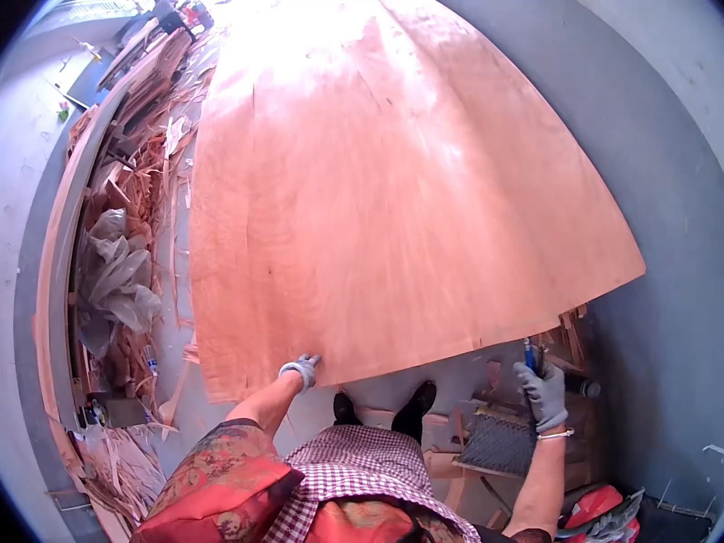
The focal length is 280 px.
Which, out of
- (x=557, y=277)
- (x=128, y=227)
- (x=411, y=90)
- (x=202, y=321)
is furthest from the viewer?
(x=128, y=227)

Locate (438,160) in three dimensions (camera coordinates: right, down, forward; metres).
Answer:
(0.177, -0.263, 0.604)

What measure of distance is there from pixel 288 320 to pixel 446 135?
60.5cm

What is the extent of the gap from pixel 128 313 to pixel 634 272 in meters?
2.63

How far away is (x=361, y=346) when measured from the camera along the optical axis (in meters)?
0.67

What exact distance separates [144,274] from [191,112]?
1.69 metres

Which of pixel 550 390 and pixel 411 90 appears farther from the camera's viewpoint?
pixel 411 90

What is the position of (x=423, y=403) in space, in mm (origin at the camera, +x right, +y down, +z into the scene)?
(249, 552, 1058)

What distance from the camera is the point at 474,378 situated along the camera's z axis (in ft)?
3.50

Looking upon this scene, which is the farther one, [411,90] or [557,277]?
[411,90]

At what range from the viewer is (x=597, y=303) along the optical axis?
75.9cm

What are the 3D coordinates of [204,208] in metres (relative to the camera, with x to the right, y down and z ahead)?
(-0.549, -0.218, 0.844)

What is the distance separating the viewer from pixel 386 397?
1.11 metres

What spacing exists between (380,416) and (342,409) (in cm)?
16.8

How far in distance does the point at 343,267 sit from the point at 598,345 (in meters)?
1.04

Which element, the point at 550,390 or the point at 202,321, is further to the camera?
the point at 202,321

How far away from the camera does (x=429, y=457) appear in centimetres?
105.5

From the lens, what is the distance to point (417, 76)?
2.025 feet

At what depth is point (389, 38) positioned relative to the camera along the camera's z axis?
0.72 m

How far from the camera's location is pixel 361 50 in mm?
822

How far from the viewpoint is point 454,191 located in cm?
58.4

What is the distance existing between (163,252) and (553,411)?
86.35 inches

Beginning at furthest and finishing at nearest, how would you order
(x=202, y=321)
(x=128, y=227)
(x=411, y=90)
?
(x=128, y=227) > (x=202, y=321) > (x=411, y=90)
